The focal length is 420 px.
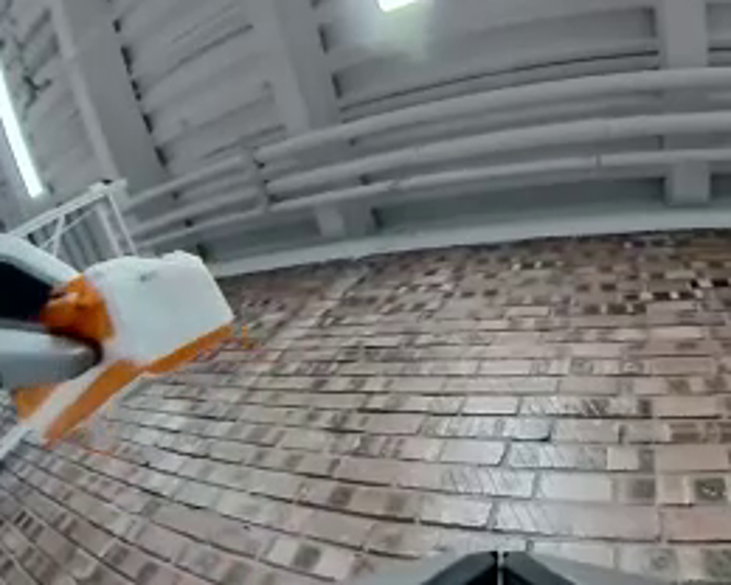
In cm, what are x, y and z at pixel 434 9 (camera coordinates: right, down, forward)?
(21.6, -119.2, 165.5)

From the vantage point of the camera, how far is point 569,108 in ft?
4.80

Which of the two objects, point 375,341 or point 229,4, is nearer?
point 375,341

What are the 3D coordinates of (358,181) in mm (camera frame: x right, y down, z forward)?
(-45, -540, 2130)

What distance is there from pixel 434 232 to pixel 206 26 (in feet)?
5.56

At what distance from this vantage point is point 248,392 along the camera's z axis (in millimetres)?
1162

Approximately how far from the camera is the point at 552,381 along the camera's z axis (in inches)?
29.54

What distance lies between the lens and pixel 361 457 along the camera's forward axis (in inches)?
30.39

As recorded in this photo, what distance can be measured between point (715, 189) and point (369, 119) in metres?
1.48

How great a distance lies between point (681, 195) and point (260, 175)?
6.729 ft

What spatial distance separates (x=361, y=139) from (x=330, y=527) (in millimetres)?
1748

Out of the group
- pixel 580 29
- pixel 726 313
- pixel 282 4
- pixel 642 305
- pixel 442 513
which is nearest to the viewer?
pixel 442 513

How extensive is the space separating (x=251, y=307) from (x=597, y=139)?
59.02 inches

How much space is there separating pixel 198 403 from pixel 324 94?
156.7 centimetres

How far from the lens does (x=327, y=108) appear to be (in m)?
2.12

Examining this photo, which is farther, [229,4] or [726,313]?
[229,4]

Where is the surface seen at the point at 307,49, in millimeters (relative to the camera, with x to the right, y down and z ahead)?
(-323, -1152, 2010)

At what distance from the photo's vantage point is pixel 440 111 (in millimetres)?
1695

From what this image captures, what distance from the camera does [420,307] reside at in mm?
1255

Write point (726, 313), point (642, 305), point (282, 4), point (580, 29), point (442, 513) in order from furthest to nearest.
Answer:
point (282, 4), point (580, 29), point (642, 305), point (726, 313), point (442, 513)

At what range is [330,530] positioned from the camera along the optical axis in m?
0.64

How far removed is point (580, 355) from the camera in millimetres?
789
